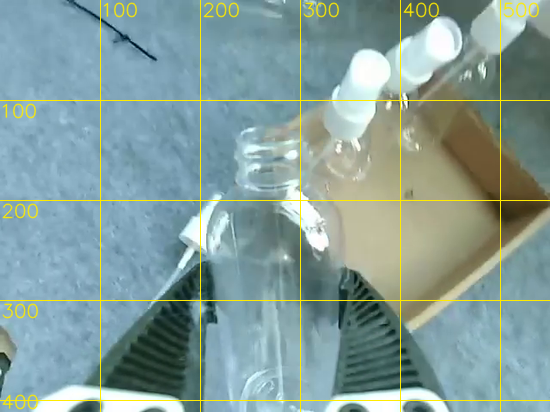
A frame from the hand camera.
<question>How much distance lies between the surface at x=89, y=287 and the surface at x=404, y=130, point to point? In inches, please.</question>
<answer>10.3</answer>
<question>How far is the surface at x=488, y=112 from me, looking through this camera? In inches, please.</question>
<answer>13.5</answer>
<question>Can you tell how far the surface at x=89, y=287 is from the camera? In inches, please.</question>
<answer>10.0</answer>
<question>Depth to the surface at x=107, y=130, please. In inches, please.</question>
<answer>11.5</answer>
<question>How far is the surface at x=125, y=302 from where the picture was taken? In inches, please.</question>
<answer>10.0</answer>
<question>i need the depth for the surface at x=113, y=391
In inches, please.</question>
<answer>2.9</answer>
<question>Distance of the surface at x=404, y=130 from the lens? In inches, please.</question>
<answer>12.6</answer>
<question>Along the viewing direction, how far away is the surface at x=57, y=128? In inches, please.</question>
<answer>11.3</answer>
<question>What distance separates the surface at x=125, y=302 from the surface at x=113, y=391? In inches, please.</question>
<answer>7.7</answer>
